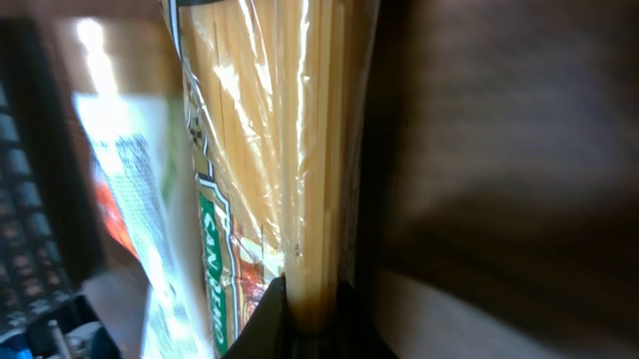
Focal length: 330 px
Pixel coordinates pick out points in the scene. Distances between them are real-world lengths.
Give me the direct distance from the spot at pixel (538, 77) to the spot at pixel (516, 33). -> The Euclidean distance from the spot at pixel (538, 77) to the spot at pixel (516, 33) measures 1.0 cm.
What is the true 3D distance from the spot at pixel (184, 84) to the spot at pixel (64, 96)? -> The direct distance between the spot at pixel (184, 84) and the spot at pixel (64, 96) works out to 32.3 cm.
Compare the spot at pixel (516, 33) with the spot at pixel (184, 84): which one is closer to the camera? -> Weighing the spot at pixel (516, 33) against the spot at pixel (184, 84) for camera distance, the nearer is the spot at pixel (516, 33).
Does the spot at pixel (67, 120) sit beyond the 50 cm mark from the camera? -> Nope
